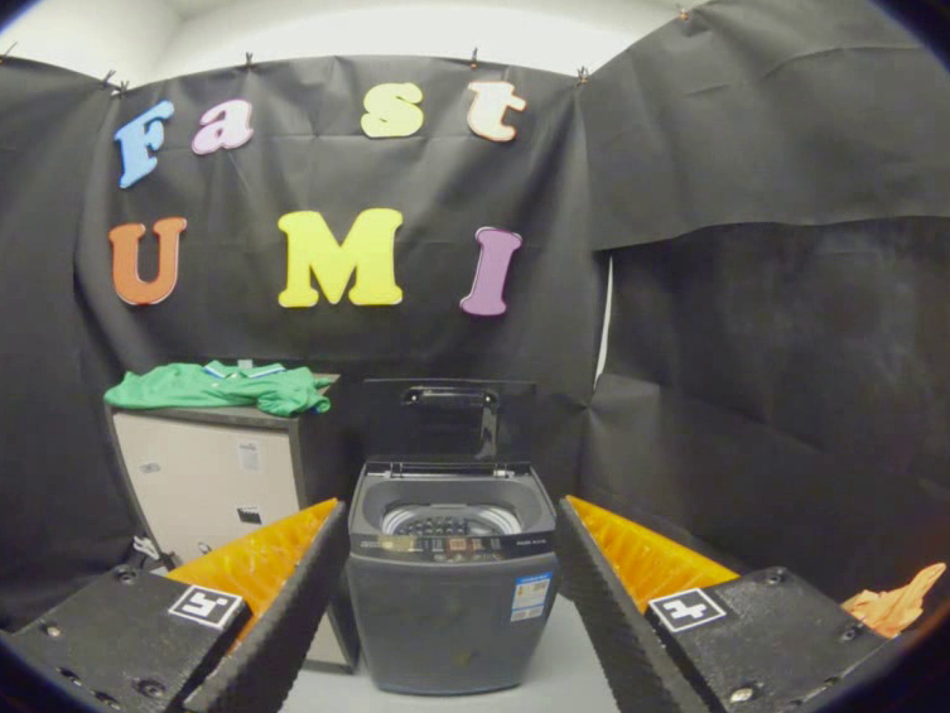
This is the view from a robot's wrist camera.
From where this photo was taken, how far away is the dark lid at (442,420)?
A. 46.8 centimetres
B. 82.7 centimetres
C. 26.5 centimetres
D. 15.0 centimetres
B.
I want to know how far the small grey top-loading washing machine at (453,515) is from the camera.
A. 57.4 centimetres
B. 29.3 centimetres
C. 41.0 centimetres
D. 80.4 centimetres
D.
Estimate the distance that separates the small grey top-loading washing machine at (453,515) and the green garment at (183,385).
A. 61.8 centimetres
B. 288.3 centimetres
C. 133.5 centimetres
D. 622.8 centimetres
A.
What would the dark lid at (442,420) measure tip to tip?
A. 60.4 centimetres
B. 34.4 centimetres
B.
